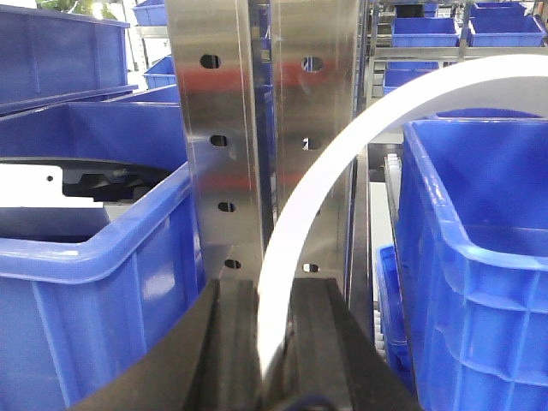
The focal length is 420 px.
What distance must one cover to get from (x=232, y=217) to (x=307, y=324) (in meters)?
0.219

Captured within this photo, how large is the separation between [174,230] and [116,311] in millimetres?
63

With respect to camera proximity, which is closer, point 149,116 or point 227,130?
point 227,130

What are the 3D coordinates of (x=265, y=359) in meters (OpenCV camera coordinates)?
(0.000, 0.037, 0.092)

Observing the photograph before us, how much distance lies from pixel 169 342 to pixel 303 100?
196 millimetres

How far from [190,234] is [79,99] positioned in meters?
0.626

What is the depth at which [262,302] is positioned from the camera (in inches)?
3.98

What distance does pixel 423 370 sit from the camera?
1.127ft

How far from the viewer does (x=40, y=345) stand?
26.1 cm

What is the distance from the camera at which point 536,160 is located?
582 mm

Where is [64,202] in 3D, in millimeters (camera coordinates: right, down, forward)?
(-120, 8, 258)

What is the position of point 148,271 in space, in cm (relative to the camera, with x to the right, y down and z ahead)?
(-7.8, 5.6, 29.1)

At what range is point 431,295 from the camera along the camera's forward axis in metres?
0.311

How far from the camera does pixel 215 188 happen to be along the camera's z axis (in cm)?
29.7

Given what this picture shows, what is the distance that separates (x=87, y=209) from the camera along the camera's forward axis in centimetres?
24.4

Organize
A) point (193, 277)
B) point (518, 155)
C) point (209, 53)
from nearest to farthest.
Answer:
point (209, 53), point (193, 277), point (518, 155)

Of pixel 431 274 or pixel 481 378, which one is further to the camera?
pixel 431 274

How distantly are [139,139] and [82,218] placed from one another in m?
0.514

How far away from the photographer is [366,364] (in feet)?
0.263

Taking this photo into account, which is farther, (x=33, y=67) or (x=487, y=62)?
(x=33, y=67)

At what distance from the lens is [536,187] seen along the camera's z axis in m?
0.584

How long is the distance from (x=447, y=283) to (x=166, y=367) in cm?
23.3

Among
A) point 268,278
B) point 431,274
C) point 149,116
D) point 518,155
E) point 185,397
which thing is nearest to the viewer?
point 185,397
